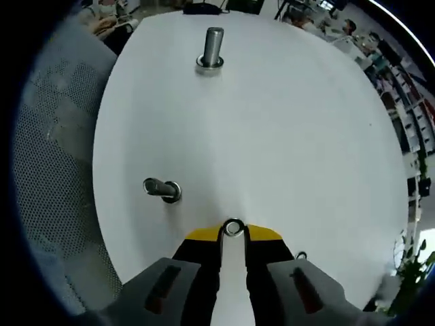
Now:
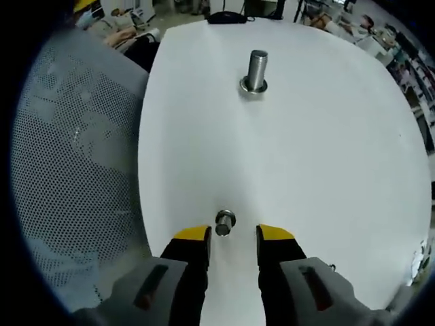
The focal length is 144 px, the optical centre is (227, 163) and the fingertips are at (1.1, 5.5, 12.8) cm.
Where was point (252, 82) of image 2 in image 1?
[208, 57]
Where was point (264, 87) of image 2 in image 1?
[220, 63]
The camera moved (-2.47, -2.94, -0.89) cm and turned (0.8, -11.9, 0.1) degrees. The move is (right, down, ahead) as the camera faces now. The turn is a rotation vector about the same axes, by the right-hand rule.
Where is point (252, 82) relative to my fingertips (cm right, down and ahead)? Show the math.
Same point in image 1: (208, 57)
Lens distortion: too large to triangulate
Depth by eye ≈ 15.6 cm
Right of the camera ≈ 3.1 cm
Down from the camera ≈ -10.0 cm
Offset = (right, down, depth) - fingertips = (3.1, -10.0, 15.6) - (1.1, 5.5, 12.8) = (2.0, -15.5, 2.8) cm
Would closing now pinch that exact spot? no
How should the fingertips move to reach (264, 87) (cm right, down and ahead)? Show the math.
Same point in image 1: (220, 63)
Lens distortion: too large to triangulate
Depth by eye ≈ 16.5 cm
Right of the camera ≈ 4.9 cm
Down from the camera ≈ -9.9 cm
Offset = (right, down, depth) - fingertips = (4.9, -9.9, 16.5) - (1.1, 5.5, 12.8) = (3.8, -15.4, 3.7) cm
Would closing now pinch that exact spot? no
